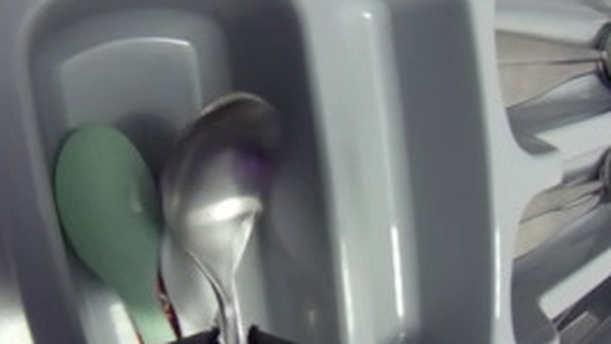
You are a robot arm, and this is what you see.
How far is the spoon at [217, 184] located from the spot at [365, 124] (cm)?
5.7 cm
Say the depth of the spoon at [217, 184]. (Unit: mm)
113 mm
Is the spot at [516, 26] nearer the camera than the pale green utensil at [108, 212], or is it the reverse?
The pale green utensil at [108, 212]
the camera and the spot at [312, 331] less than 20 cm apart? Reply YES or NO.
YES
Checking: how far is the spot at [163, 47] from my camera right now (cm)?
12.9 cm
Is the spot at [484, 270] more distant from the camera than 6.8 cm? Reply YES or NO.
YES
